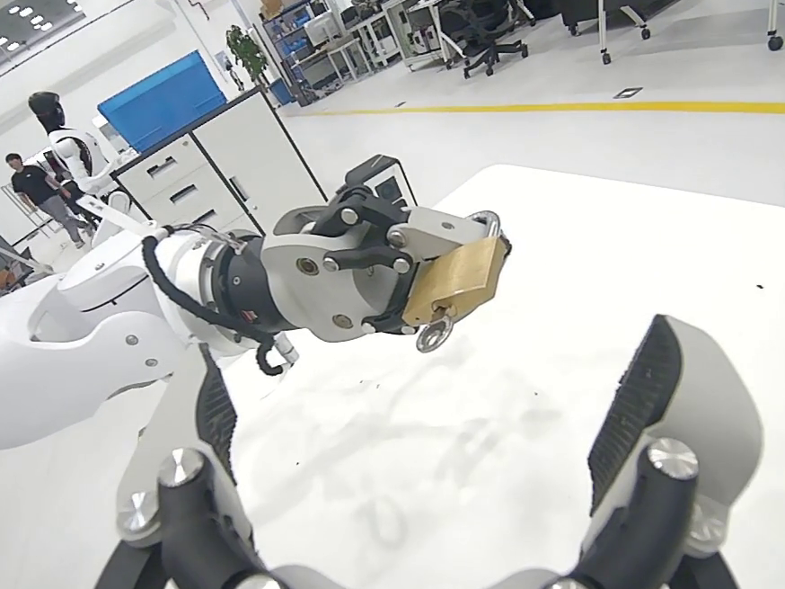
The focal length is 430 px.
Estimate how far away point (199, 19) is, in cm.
577.3
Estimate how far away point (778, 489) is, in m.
0.209
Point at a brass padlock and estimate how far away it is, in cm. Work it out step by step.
Pixel: (456, 281)
Edge pixels: (403, 311), (504, 260)
Size in the image = sqrt((504 - 403)^2 + (311 - 260)^2) = 113 px
Real size ≈ 5.3 cm
Depth = focal length * real size / size in the image = 430 * 5.3 / 113 = 20.2 cm
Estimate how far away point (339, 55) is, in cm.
588.3
